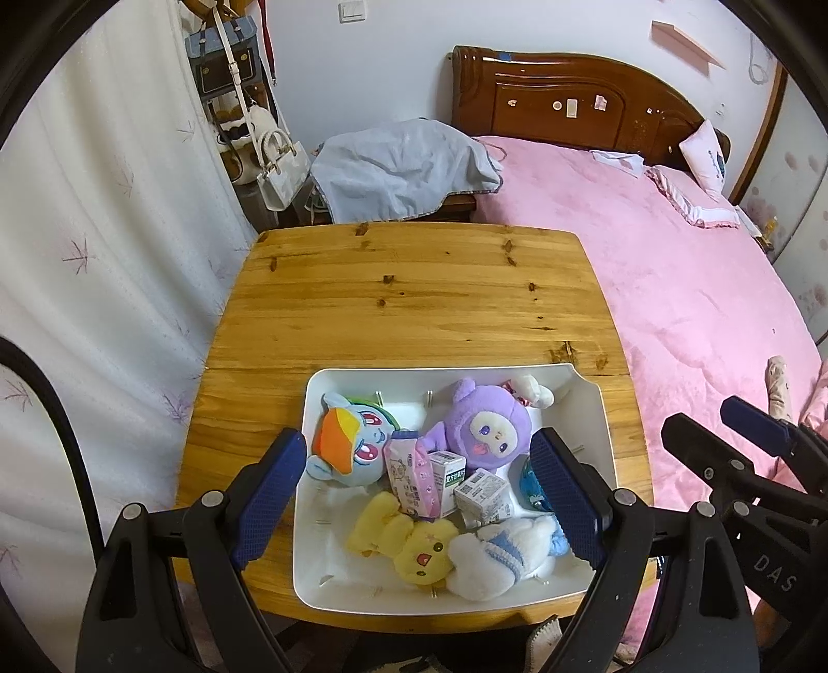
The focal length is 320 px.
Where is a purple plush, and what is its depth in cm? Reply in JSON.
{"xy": [487, 426], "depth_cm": 30.1}
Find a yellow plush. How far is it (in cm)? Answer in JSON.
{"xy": [386, 531], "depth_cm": 26.6}
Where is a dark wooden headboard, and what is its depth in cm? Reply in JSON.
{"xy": [510, 94], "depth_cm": 85.1}
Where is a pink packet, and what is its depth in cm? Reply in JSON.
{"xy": [409, 468], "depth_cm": 27.0}
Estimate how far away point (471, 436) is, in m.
0.305
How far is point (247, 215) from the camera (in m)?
0.932
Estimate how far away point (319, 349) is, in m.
0.431
